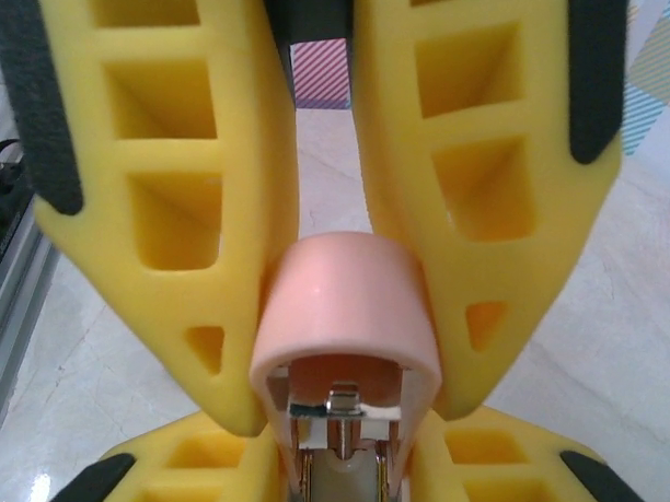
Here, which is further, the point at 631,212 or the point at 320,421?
the point at 631,212

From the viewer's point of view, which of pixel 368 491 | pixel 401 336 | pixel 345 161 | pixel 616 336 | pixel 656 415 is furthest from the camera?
pixel 345 161

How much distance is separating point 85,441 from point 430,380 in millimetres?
265

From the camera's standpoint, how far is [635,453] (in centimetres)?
28.2

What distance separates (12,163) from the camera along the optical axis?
15.81 inches

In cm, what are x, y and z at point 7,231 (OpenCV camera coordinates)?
(-26.6, -1.6, 34.5)

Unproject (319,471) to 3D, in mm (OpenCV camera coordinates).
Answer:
(-3, 41, 79)

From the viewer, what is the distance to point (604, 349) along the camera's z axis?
1.130ft

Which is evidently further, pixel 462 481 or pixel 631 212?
pixel 631 212

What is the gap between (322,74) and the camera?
633 millimetres

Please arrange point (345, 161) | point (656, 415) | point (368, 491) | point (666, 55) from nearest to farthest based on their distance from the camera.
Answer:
point (368, 491)
point (656, 415)
point (345, 161)
point (666, 55)

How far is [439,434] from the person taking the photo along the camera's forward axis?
0.224ft

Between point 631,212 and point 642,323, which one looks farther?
point 631,212

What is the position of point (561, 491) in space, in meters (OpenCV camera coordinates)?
(0.029, 0.031, 0.055)

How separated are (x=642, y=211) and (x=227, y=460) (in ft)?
1.95

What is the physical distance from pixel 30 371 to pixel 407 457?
0.942ft

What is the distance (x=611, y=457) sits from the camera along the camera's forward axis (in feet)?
0.91

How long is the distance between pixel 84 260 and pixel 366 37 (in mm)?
40

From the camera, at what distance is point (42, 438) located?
24.1cm

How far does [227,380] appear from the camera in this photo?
0.168ft

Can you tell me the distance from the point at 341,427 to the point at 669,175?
0.69 metres

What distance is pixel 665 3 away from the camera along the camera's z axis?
0.58m

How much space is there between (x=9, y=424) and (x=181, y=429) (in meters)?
0.25
